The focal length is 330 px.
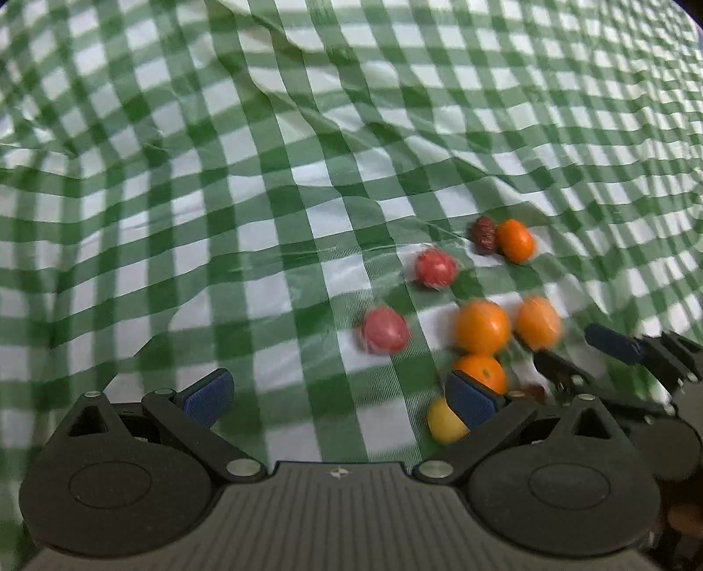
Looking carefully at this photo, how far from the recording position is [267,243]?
0.849ft

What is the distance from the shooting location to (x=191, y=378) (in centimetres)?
20.6

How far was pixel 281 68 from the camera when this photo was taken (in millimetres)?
259

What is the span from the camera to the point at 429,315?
0.234m

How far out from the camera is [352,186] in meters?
0.283

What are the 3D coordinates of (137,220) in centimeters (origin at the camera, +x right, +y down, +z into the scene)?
(-20.3, -7.2, 27.2)

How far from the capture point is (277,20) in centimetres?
23.2

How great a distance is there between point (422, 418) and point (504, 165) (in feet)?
0.891

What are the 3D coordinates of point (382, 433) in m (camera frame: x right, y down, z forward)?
(0.025, 0.088, 0.192)

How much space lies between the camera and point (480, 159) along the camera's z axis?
29.9cm

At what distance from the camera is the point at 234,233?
0.863 ft

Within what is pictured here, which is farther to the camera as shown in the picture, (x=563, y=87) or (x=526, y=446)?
(x=563, y=87)

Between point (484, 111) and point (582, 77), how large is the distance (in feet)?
0.708

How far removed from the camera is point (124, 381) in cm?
19.8

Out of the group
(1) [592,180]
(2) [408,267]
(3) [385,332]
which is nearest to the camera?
(3) [385,332]

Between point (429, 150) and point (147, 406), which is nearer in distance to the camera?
point (147, 406)

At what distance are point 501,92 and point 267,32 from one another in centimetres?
27.8

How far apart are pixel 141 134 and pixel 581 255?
44.9cm

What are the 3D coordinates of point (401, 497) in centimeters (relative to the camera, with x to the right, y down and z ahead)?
(1.1, 3.7, 5.1)

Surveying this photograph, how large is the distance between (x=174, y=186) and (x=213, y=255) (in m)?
0.104

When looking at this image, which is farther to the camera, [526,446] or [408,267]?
[408,267]

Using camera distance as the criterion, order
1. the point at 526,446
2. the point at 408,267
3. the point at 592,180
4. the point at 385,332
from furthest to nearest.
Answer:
the point at 592,180
the point at 408,267
the point at 385,332
the point at 526,446

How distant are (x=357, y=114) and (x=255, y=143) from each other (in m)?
0.102
